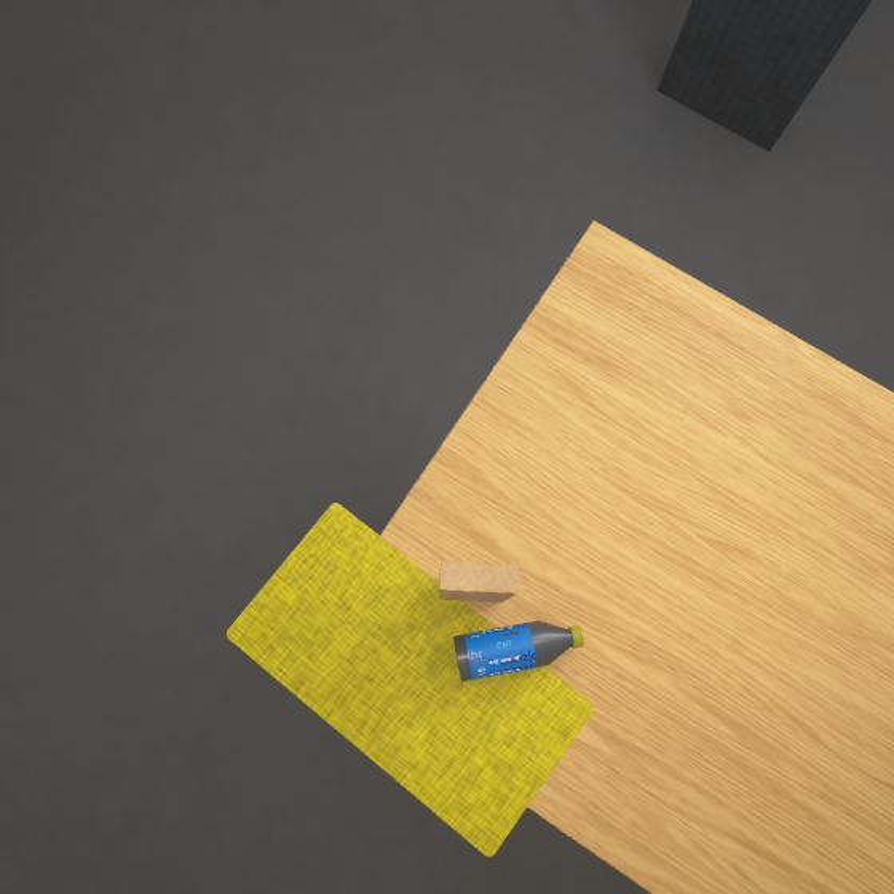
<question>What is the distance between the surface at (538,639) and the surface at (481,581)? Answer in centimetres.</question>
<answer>19.9</answer>
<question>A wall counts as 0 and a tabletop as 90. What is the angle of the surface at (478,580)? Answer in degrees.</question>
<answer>90</answer>
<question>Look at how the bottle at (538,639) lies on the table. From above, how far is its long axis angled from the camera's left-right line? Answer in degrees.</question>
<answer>10</answer>
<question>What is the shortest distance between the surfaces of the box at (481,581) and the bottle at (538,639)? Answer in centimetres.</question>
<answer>3.3</answer>
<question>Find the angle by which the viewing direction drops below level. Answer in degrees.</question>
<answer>76</answer>
